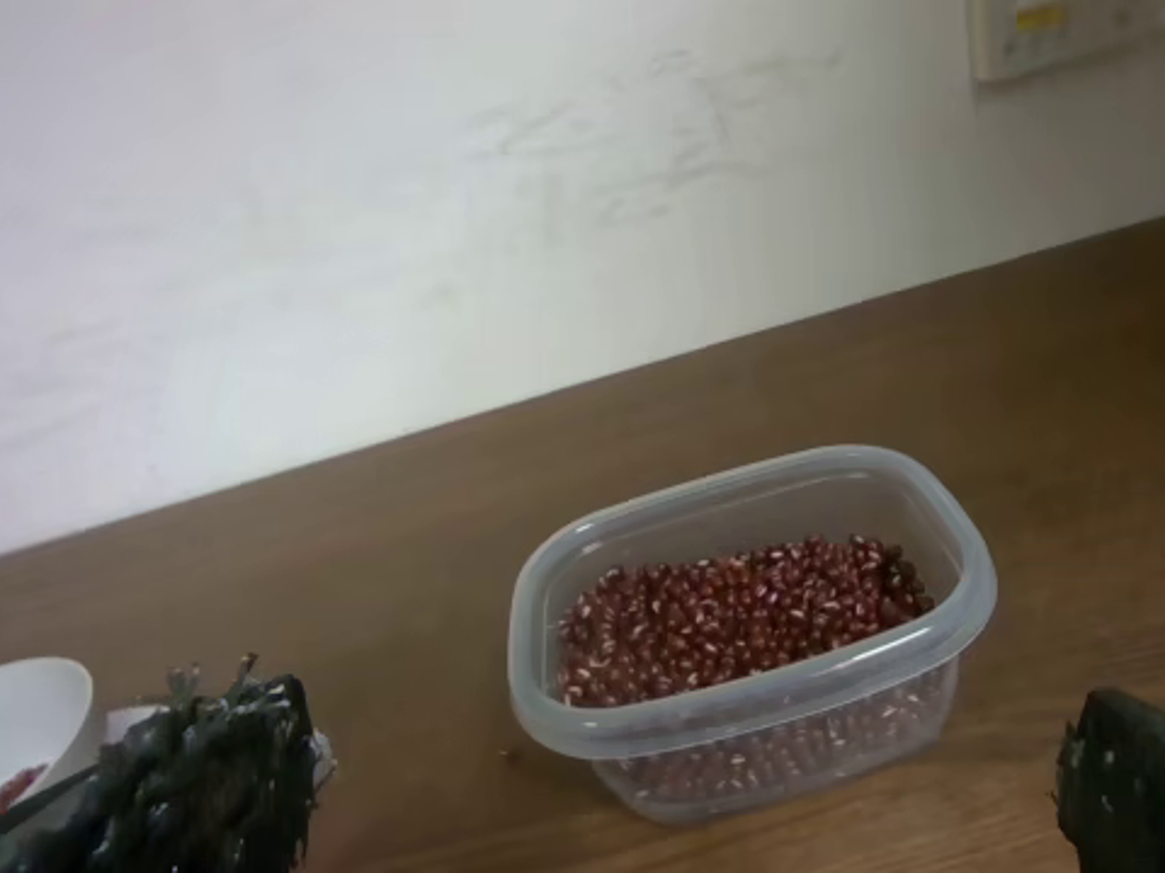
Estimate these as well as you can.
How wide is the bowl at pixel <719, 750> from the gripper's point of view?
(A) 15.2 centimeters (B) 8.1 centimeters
(A) 15.2 centimeters
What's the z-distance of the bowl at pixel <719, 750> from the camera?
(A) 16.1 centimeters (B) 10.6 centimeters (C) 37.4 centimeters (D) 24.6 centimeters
(D) 24.6 centimeters
